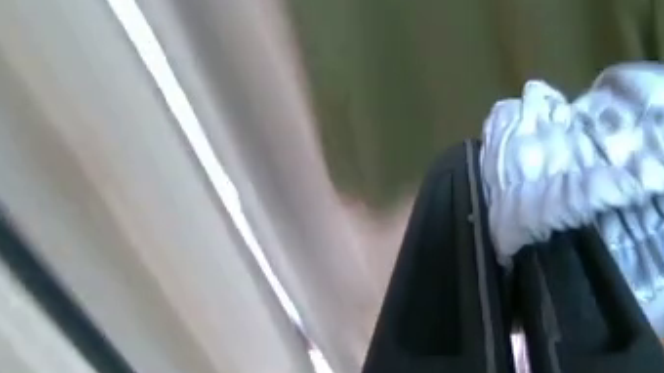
### camera distance: the point at x=323, y=18 less than the point at x=4, y=229? Return a boolean.
false

### What depth does the camera see the point at x=213, y=75 at?
66.4 centimetres

### Depth estimate for the point at x=145, y=153, please.
69.6 centimetres

### distance from camera to the point at x=438, y=2?
50.7 centimetres

### Which lies at the greater depth: the point at x=352, y=149 or the point at x=129, y=247?
the point at x=129, y=247

### The point at x=145, y=153 and the point at x=352, y=149: distance?
21.3 centimetres

